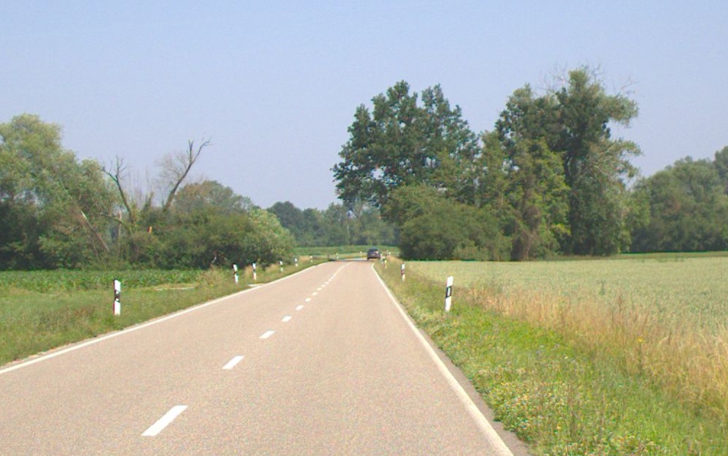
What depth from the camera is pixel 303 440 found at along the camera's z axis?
19.9m

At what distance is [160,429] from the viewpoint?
69.1ft

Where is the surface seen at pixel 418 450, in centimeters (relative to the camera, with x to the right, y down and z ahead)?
(41, 167, 1903)

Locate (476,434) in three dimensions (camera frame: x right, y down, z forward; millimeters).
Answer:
(937, 1694, 20792)

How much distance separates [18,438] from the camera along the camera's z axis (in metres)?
20.0

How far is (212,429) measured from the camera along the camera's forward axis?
21103 millimetres

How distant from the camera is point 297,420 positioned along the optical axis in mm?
22209

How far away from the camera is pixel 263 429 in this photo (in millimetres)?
21167

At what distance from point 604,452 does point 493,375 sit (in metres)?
12.7

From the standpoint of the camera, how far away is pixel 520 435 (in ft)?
66.8

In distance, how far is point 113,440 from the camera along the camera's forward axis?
1997cm

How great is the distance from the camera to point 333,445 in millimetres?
19440

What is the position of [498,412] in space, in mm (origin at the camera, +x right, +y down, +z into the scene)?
(1264, 1711, 23515)
